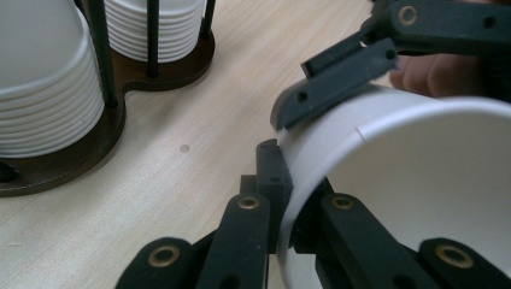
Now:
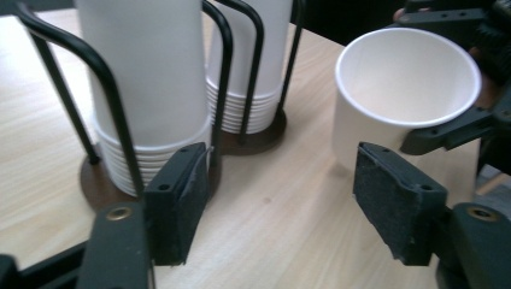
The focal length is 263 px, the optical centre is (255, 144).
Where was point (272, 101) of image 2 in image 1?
[193, 19]
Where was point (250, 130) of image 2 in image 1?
[162, 58]
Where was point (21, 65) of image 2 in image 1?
out of view
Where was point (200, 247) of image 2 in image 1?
[96, 211]
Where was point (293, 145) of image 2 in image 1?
[221, 77]
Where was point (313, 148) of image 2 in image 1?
[246, 82]
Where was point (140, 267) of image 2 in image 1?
on the gripper
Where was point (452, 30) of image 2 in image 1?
out of view
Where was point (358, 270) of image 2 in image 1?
hidden
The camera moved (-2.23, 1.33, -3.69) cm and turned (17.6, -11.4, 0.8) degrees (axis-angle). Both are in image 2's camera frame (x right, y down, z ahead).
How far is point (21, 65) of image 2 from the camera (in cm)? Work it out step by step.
Match in image 1: out of view, so can't triangulate
Estimated depth ≈ 29.2 cm
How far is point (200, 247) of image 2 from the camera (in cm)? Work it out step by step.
Match in image 1: (96, 211)
Lens distortion: small
Corrected for the turn = (96, 211) rotated by (-17.6, 11.4, -0.8) degrees = (147, 298)
Shift in x = 147 − 200 = -53 px
Pixels from centre = 147 − 255 = -108 px
Depth = (focal length × move right − pixels from centre × move ahead) / shift = (263 × (-2.23) − (-108) × (-3.69)) / (-53) = (-586.49 − 398.52) / (-53) = -985.01 / (-53) = 18.6 cm
